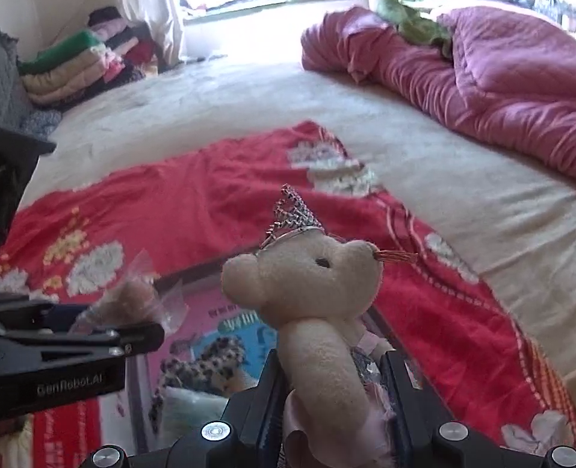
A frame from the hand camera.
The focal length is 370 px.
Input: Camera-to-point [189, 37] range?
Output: 2490 millimetres, roughly.
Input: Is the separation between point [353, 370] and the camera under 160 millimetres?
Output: yes
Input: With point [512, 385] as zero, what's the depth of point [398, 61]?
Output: It's 569 millimetres farther away.
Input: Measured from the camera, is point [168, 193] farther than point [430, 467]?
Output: yes
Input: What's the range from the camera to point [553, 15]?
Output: I'd say 1579 millimetres.
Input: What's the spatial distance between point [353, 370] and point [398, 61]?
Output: About 889 millimetres apart.
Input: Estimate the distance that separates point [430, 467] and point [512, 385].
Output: I get 246 millimetres.
